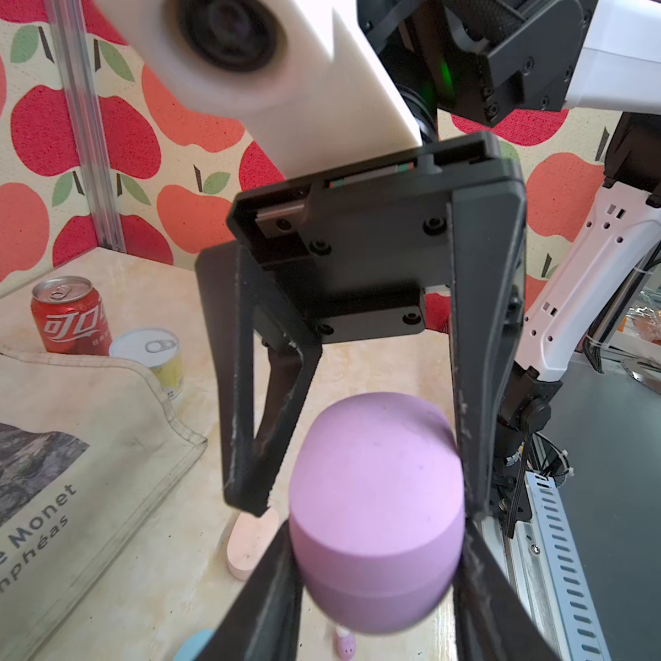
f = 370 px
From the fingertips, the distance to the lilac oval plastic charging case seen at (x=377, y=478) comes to 1.9 centimeters.
